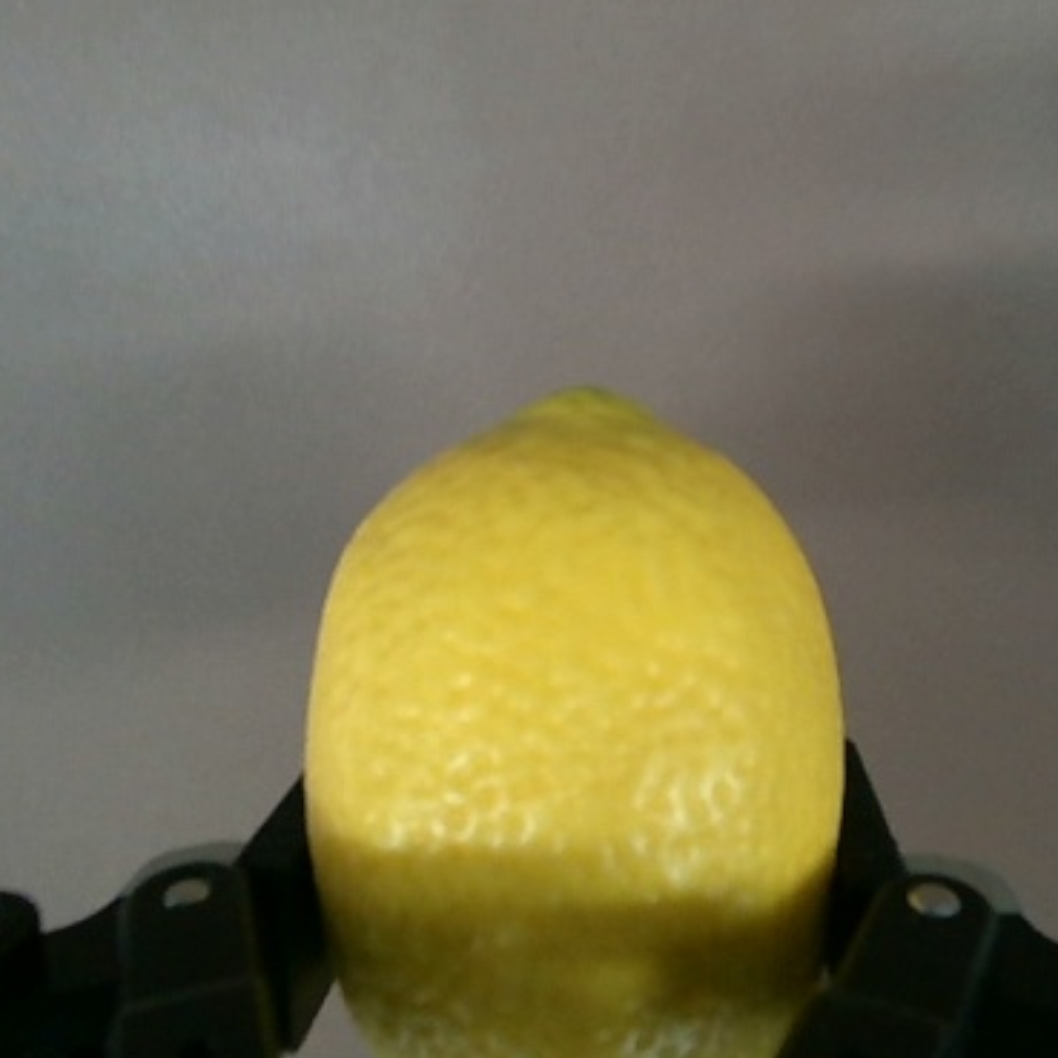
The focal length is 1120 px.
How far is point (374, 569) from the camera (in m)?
0.116
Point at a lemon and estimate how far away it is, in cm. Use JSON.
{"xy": [574, 761], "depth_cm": 10.1}
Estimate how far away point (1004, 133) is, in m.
0.296
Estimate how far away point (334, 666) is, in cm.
11.4
